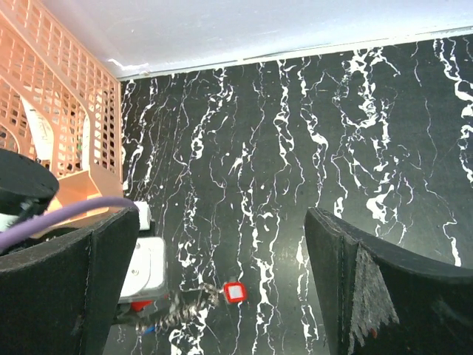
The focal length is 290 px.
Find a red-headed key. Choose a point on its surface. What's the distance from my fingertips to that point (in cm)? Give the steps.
Where the fingertips would meet: at (221, 213), depth: about 14.9 cm
Red-headed key: at (234, 292), depth: about 42.4 cm
Ahead = object depth - fingertip depth = 42.4 - 14.9 = 27.5 cm
Right of the fingertips: about 0.5 cm
Down from the fingertips: about 14.7 cm
Straight-line distance = sqrt(ahead^2 + right^2 + down^2) = sqrt(27.5^2 + 0.5^2 + 14.7^2) = 31.2 cm
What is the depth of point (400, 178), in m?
0.42
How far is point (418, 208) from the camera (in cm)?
40.4
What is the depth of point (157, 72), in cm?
63.8
